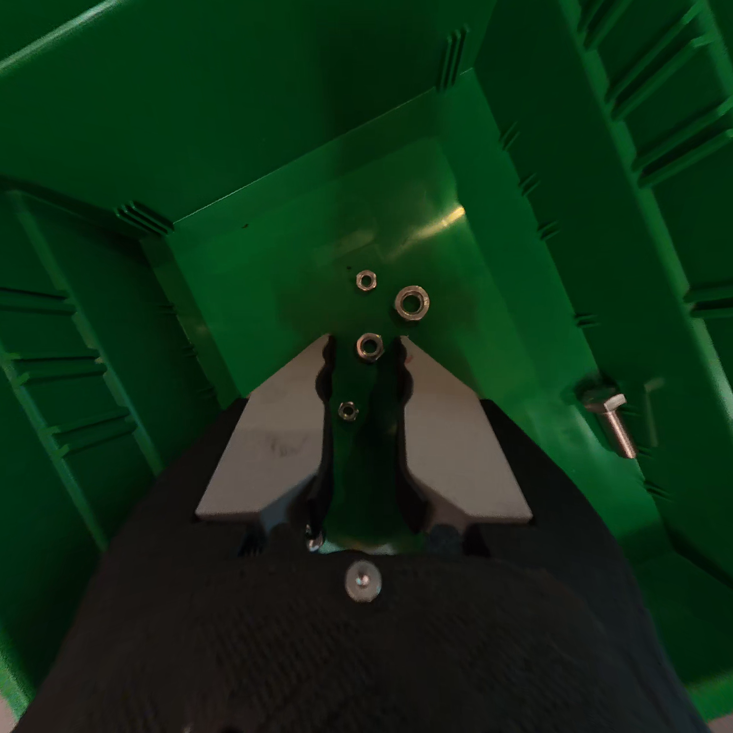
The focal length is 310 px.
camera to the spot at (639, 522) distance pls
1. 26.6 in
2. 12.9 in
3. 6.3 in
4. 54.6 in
3. 6.3 in
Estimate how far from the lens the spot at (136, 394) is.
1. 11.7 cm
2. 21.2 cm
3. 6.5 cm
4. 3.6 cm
1. 11.7 cm
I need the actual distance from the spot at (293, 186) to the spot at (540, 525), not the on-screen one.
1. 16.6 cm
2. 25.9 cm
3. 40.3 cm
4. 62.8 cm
1. 16.6 cm
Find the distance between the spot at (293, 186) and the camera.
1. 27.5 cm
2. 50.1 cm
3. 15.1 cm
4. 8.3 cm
3. 15.1 cm
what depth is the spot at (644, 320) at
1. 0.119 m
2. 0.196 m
1. 0.119 m
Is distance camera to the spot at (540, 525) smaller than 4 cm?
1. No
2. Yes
1. No
